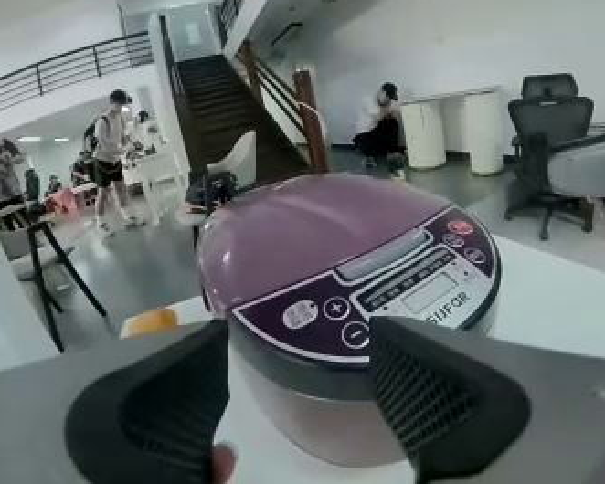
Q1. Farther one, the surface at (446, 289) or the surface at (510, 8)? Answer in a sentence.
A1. Of the surface at (446, 289) and the surface at (510, 8), the one sitting further away is the surface at (510, 8).

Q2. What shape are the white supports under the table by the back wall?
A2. They are cylinders, like upright drums.

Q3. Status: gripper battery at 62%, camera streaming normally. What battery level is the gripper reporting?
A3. 62%

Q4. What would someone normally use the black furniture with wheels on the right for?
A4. It is an office chair, used for sitting at a desk.

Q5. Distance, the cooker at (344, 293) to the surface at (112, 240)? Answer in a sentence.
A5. The surface at (112, 240) lies at a distance from the cooker at (344, 293) of about 3313 millimeters.

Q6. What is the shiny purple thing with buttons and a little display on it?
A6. It looks like an electric rice cooker.

